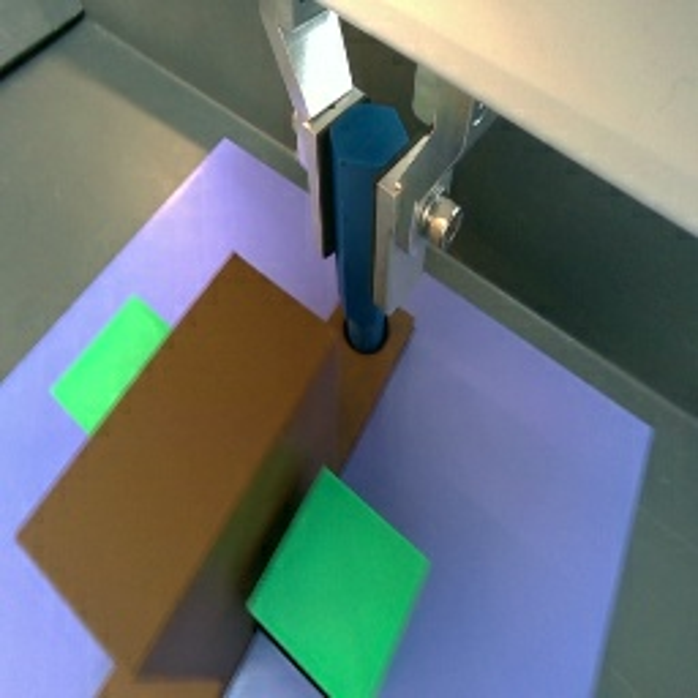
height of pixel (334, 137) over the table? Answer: It's 12.8 centimeters up.
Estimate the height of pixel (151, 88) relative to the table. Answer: Its height is 0.0 centimeters.
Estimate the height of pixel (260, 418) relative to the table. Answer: It's 13.1 centimeters up.
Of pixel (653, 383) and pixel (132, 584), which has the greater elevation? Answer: Pixel (132, 584) is higher.
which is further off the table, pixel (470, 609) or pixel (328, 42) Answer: Pixel (328, 42) is higher.
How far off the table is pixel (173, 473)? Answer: It's 13.1 centimeters up.
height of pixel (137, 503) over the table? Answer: It's 13.2 centimeters up.
